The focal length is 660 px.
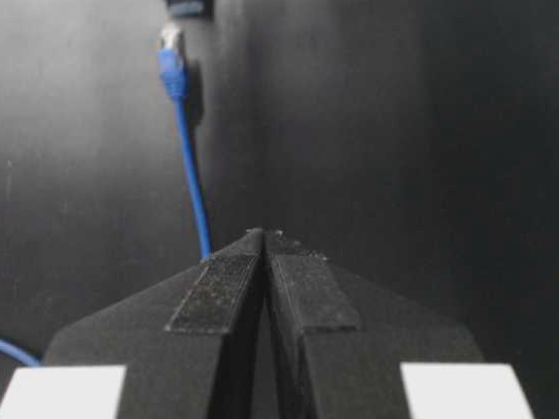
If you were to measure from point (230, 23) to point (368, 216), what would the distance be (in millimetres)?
123

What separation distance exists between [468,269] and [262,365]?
0.11m

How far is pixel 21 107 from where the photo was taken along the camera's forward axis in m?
0.33

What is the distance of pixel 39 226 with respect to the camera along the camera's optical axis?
0.32m

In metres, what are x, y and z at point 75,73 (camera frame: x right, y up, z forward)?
(-0.105, 0.070, 0.337)

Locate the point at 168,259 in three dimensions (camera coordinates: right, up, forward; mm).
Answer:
(-54, -24, 315)

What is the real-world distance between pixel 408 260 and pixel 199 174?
0.359 ft

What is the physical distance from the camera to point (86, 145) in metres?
0.33

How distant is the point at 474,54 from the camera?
1.093 feet

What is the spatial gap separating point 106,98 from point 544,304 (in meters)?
0.23

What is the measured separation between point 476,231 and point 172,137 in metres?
0.15

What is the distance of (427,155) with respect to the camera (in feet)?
1.06

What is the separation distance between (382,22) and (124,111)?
13.9 cm

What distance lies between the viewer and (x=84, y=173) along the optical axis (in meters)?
0.33

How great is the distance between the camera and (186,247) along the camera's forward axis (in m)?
0.32

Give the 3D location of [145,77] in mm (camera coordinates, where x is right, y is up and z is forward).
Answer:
(-68, 68, 335)

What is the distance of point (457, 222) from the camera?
315mm

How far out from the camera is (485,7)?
1.109 ft
